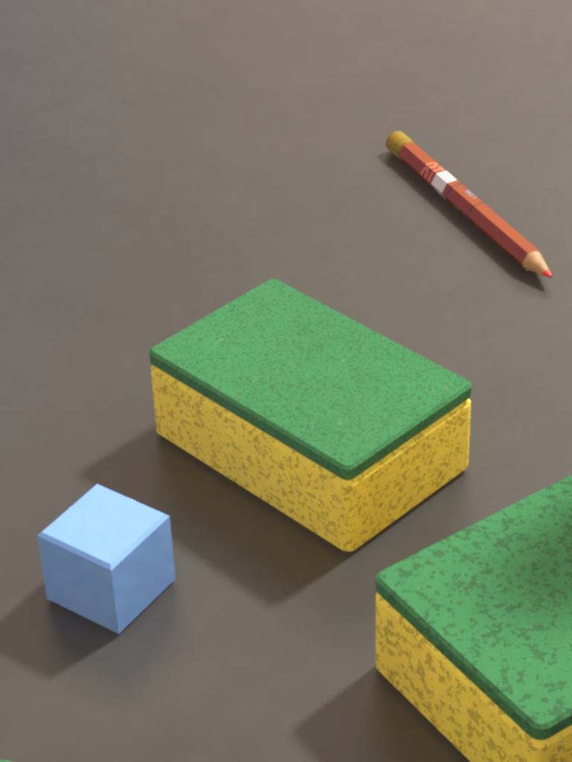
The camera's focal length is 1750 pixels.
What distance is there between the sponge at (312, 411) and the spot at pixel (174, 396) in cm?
5.5
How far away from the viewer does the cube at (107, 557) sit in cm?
51.3
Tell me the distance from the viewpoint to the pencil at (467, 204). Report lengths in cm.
70.4
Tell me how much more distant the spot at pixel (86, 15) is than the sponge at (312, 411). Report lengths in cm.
32.1
